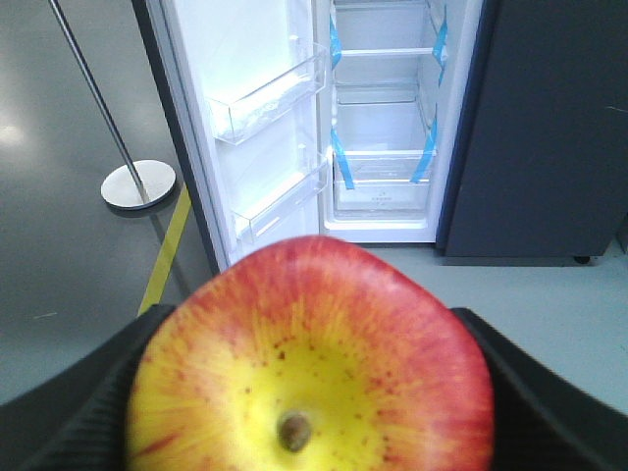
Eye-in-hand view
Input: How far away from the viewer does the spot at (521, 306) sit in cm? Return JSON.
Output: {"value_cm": 140}
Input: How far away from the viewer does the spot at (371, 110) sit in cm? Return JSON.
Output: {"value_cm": 163}
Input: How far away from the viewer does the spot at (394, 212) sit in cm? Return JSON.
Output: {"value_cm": 154}
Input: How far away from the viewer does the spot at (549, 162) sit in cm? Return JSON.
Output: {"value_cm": 124}
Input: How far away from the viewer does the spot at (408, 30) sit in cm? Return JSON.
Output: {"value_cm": 153}
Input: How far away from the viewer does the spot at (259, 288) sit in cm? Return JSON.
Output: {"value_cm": 9}
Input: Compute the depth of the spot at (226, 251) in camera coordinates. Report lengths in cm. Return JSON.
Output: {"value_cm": 110}
